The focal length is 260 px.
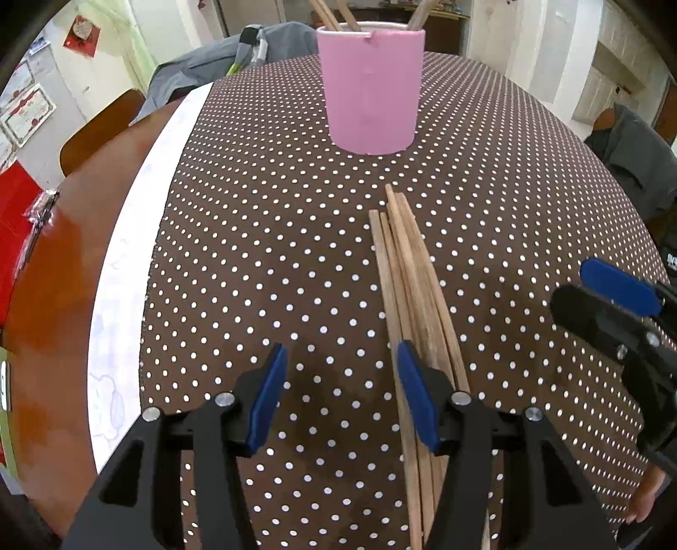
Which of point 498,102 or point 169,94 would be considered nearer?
point 498,102

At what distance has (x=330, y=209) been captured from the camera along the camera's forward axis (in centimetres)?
17.2

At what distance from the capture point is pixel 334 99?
0.16m

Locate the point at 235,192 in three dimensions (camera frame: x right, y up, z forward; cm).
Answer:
(-8.5, 7.3, 18.9)

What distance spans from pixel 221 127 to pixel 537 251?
1.141ft

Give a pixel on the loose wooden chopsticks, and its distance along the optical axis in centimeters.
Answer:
(408, 292), 13.5 centimeters

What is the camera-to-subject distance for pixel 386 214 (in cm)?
16.5

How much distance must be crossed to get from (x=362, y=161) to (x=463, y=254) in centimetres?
10.8

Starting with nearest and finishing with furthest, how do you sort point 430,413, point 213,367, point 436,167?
point 430,413 < point 213,367 < point 436,167

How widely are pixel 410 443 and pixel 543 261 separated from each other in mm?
149

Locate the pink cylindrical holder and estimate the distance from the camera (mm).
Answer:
(372, 89), 139 mm

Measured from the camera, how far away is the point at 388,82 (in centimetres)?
13.4

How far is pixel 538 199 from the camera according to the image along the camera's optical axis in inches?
6.76

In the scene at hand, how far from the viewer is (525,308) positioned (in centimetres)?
13.1

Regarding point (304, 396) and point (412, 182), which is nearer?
point (304, 396)

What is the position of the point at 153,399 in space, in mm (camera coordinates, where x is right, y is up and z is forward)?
(-120, -75, 121)

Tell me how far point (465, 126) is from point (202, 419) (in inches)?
12.24

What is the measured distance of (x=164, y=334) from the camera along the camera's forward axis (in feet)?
0.46

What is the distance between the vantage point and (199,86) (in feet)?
1.34
